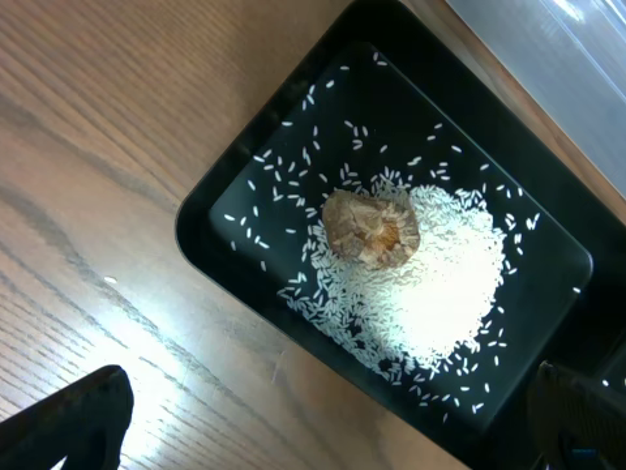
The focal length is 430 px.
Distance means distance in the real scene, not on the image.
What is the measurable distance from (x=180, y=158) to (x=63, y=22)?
100mm

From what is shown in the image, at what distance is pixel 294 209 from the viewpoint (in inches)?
10.63

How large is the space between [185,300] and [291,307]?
65 mm

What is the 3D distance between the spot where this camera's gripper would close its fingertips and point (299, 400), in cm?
19.9

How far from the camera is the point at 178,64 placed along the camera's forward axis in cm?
25.9

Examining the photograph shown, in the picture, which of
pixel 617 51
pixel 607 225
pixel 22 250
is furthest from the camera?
pixel 607 225

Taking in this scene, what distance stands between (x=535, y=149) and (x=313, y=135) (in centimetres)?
14.5

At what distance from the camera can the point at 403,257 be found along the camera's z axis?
269mm

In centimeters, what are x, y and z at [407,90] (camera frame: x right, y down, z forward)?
(6.4, -9.7, 28.1)

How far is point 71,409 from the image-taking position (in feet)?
0.249

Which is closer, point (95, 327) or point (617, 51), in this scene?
point (617, 51)

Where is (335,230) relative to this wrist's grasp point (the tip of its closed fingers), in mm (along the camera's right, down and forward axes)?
(11, -37, 166)

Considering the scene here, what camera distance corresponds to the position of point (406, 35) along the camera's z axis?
25.6cm

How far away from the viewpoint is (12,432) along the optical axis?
0.216 ft

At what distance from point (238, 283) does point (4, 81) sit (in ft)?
0.570

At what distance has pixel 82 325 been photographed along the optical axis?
25.5 centimetres

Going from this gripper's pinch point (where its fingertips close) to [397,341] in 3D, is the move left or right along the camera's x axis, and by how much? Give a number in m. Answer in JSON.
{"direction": "right", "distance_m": 0.054}

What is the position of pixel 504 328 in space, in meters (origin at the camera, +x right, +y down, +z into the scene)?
(0.139, 0.068, 0.301)

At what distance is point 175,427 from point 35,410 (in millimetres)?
218

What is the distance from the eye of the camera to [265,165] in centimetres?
26.6

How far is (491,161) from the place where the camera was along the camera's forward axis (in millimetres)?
293

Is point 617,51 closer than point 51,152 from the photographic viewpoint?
Yes

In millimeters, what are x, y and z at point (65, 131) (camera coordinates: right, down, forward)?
(-143, -60, 250)

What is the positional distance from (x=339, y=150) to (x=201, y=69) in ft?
0.322

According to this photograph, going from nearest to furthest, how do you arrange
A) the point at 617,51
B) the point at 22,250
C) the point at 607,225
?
1. the point at 617,51
2. the point at 22,250
3. the point at 607,225

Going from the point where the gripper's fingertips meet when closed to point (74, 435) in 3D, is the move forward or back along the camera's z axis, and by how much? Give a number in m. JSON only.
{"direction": "back", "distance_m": 0.018}

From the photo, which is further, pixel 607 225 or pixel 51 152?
pixel 607 225
